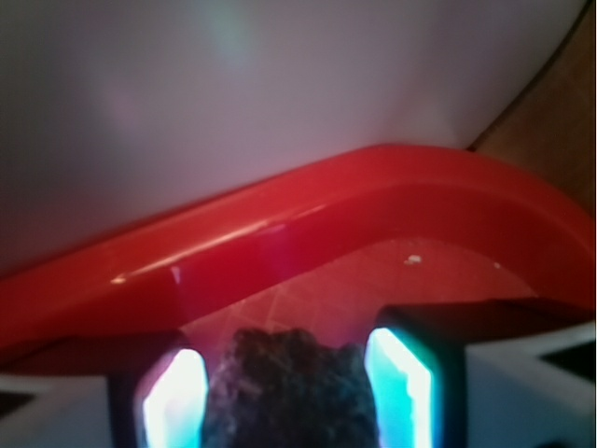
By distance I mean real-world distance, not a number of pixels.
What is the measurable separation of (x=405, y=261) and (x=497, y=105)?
0.047 m

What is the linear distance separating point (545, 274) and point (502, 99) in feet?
0.146

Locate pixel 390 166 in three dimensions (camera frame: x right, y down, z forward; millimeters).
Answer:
(23, -13, 66)

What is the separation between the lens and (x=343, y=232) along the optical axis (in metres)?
0.068

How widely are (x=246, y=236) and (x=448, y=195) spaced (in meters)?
0.046

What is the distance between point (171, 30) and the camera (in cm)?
3.2

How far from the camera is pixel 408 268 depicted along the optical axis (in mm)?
72

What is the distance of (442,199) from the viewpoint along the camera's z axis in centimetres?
6.8

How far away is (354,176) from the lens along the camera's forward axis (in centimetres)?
6.4

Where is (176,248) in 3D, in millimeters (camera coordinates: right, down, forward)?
(-19, 4, 55)

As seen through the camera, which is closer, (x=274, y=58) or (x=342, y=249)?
(x=274, y=58)

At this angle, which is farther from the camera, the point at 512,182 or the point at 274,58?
the point at 512,182

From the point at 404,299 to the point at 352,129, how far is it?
0.040 m

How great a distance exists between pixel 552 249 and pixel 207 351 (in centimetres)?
8.1

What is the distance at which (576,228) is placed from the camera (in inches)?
2.49

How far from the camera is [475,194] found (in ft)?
0.218

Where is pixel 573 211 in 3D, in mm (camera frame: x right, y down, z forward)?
(68, -4, 66)

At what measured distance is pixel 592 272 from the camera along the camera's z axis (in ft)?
0.202

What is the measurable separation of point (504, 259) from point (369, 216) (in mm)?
37

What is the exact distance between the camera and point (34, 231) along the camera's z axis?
49mm

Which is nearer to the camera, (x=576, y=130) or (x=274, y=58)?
(x=274, y=58)
